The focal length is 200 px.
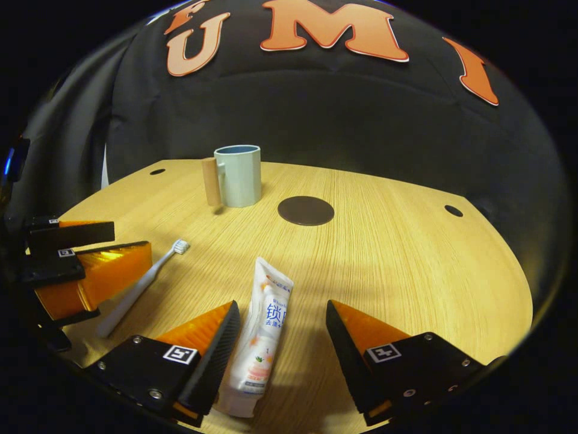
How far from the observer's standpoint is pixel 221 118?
1.523 feet

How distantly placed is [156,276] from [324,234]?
21.9 centimetres

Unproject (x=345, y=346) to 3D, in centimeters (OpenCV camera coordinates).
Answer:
(3.3, 8.3, 8.3)

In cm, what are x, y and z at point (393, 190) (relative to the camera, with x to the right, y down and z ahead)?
(24.1, -7.2, 39.6)

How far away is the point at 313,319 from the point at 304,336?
0.020 m

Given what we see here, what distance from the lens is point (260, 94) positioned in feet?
1.288

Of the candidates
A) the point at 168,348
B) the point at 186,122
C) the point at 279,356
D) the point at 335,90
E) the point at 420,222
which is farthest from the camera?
the point at 186,122

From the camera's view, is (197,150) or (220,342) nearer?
(220,342)

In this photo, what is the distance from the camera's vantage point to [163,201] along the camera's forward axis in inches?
12.80

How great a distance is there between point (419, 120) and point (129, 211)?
2.192 ft

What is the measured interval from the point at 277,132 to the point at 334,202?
0.903 ft

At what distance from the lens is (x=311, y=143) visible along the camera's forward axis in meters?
0.456

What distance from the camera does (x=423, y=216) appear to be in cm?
30.2

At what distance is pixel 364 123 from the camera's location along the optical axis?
1.236 feet

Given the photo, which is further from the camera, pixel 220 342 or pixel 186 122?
pixel 186 122

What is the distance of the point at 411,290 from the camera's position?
166 mm

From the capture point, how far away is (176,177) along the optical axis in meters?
0.435

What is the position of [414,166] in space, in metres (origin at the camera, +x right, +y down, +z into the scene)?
(0.322, -0.150, 0.403)

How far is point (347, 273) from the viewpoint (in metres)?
0.193

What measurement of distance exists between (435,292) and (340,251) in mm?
137

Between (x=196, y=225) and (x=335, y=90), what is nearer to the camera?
(x=196, y=225)

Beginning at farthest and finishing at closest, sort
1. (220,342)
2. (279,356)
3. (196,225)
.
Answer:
(196,225)
(279,356)
(220,342)

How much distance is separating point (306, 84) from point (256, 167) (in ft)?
0.931
